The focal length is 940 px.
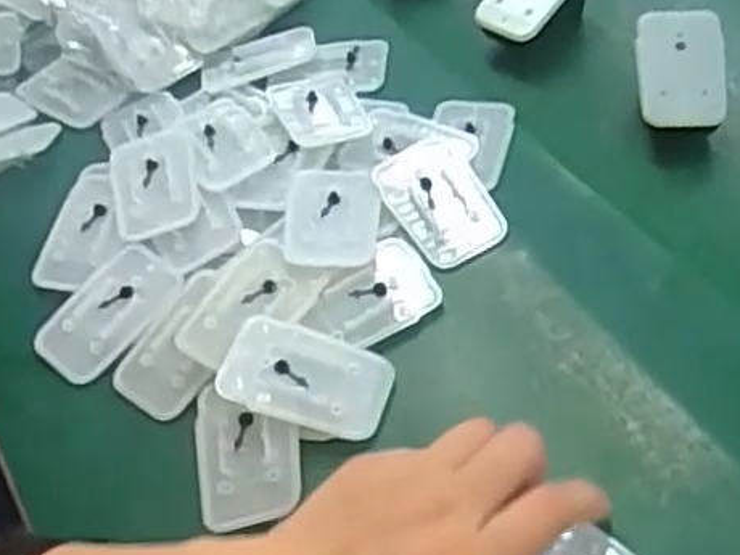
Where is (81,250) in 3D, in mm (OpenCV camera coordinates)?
(-141, -13, 482)

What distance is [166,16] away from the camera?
550 mm

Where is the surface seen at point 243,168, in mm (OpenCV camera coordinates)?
(-62, -55, 485)

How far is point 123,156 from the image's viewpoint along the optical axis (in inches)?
19.68

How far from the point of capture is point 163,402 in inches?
16.69

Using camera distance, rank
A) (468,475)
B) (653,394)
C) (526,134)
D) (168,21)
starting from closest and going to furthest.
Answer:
(468,475) → (653,394) → (526,134) → (168,21)

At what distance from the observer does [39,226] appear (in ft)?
1.647

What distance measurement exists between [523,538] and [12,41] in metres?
0.448

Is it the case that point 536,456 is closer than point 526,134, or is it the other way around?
point 536,456

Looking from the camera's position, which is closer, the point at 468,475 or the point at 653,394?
the point at 468,475

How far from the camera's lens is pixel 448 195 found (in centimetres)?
46.6

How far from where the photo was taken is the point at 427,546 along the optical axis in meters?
0.303

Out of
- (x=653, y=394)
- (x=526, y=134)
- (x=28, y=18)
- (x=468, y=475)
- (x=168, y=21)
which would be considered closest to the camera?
(x=468, y=475)

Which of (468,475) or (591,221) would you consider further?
(591,221)

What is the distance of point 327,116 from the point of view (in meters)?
0.514

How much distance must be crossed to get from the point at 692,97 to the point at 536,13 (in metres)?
0.104

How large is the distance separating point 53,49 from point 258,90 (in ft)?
0.460

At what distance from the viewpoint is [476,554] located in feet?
0.997

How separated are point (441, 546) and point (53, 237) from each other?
280mm

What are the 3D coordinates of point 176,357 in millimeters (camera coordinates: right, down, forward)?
(-85, 36, 431)

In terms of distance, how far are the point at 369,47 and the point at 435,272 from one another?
16.1 centimetres

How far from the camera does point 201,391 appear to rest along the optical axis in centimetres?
41.7

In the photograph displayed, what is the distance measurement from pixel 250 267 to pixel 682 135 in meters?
0.223
